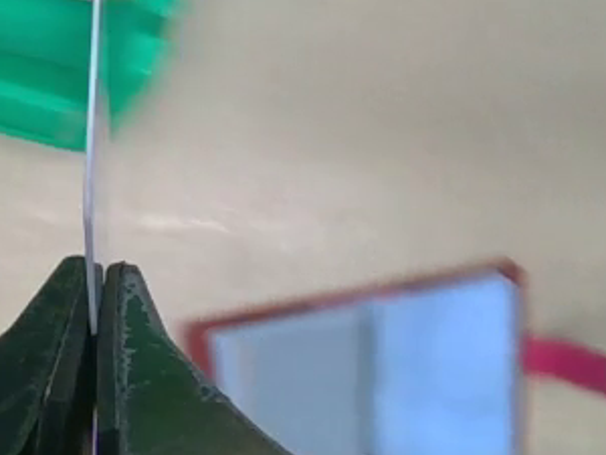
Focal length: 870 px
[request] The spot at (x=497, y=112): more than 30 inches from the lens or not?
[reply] no
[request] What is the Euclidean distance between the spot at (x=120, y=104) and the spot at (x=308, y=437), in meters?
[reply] 0.190 meters
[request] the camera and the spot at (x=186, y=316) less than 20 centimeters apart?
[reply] no
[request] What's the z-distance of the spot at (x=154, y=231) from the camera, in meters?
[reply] 0.362 meters
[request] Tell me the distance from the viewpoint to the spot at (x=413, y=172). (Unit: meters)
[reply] 0.393 meters
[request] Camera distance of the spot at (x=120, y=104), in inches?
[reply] 11.6 inches
